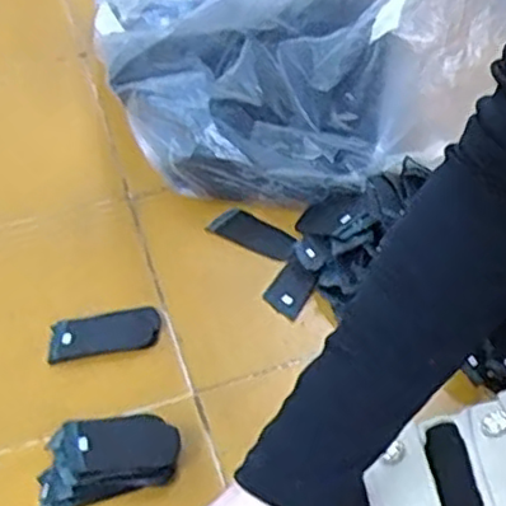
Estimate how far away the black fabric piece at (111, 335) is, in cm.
58.0
